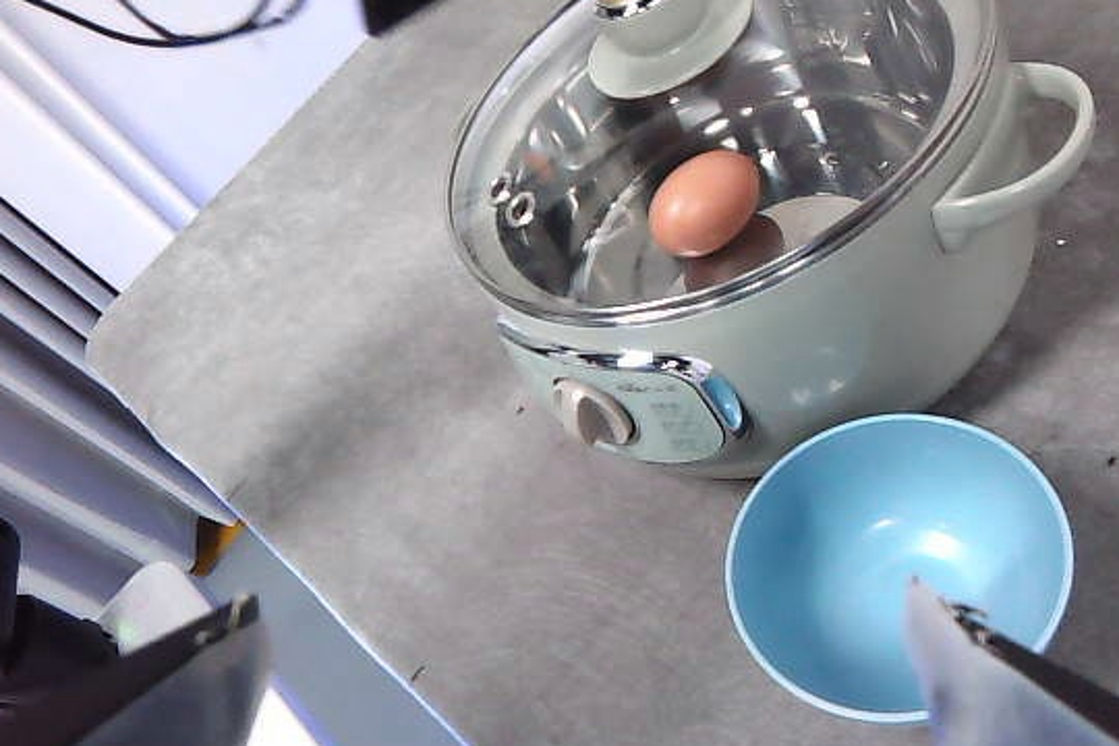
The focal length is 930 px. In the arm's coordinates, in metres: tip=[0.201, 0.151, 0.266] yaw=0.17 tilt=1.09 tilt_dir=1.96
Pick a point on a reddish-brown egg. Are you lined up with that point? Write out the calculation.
Reddish-brown egg: at (705, 199)
Going straight down, the gripper lands: below the image
Gap right in the image ≈ -0.011 m
Gap up in the image ≈ 0.299 m
Image right, in the arm's axes = (cos(yaw), sin(yaw)) = (cos(0.17), sin(0.17)) = (0.986, 0.169)
Image up, in the arm's axes = (-sin(yaw), cos(yaw)) = (-0.169, 0.986)
Move = gap right × image right + gap up × image up = -0.011 × (0.986, 0.169) + 0.299 × (-0.169, 0.986) = (-0.061, 0.293) m
New position = tip + move = (0.201, 0.151) + (-0.061, 0.293) = (0.140, 0.444) m
Length of the move = √((-0.061)² + 0.293²) = 0.299 m
Lined up (within 0.02 m)? 0.299 ≥ 0.02, so no
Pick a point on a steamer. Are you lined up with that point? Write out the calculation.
Steamer: at (788, 342)
Going straight down, the gripper lands: below the image
Gap right in the image ≈ 0.018 m
Gap up in the image ≈ 0.181 m
Image right, in the arm's axes = (cos(yaw), sin(yaw)) = (cos(0.17), sin(0.17)) = (0.986, 0.169)
Image up, in the arm's axes = (-sin(yaw), cos(yaw)) = (-0.169, 0.986)
Move = gap right × image right + gap up × image up = 0.018 × (0.986, 0.169) + 0.181 × (-0.169, 0.986) = (-0.013, 0.182) m
New position = tip + move = (0.201, 0.151) + (-0.013, 0.182) = (0.188, 0.333) m
Length of the move = √((-0.013)² + 0.182²) = 0.182 m
Lined up (within 0.02 m)? 0.182 ≥ 0.02, so no
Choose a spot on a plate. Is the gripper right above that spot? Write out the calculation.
Plate: at (896, 560)
Going straight down, the gripper lands: below the image
Gap right in the image ≈ 0.035 m
Gap up in the image ≈ 0.139 m
Image right, in the arm's axes = (cos(yaw), sin(yaw)) = (cos(0.17), sin(0.17)) = (0.986, 0.169)
Image up, in the arm's axes = (-sin(yaw), cos(yaw)) = (-0.169, 0.986)
Move = gap right × image right + gap up × image up = 0.035 × (0.986, 0.169) + 0.139 × (-0.169, 0.986) = (0.011, 0.143) m
New position = tip + move = (0.201, 0.151) + (0.011, 0.143) = (0.212, 0.294) m
Length of the move = √(0.011² + 0.143²) = 0.143 m
Lined up (within 0.02 m)? 0.143 ≥ 0.02, so no
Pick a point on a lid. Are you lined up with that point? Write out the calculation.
Lid: at (747, 115)
Going straight down, the gripper lands: below the image
Gap right in the image ≈ 0.013 m
Gap up in the image ≈ 0.368 m
Image right, in the arm's axes = (cos(yaw), sin(yaw)) = (cos(0.17), sin(0.17)) = (0.986, 0.169)
Image up, in the arm's axes = (-sin(yaw), cos(yaw)) = (-0.169, 0.986)
Move = gap right × image right + gap up × image up = 0.013 × (0.986, 0.169) + 0.368 × (-0.169, 0.986) = (-0.049, 0.365) m
New position = tip + move = (0.201, 0.151) + (-0.049, 0.365) = (0.152, 0.516) m
Length of the move = √((-0.049)² + 0.365²) = 0.368 m
Lined up (within 0.02 m)? 0.368 ≥ 0.02, so no
